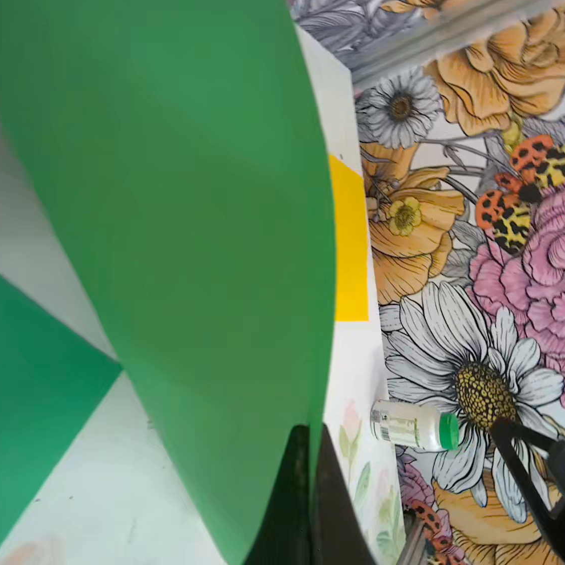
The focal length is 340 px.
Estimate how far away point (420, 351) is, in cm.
56.8
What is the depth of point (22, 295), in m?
0.177
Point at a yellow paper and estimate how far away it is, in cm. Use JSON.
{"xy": [345, 179], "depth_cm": 48.8}
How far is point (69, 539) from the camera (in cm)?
18.1
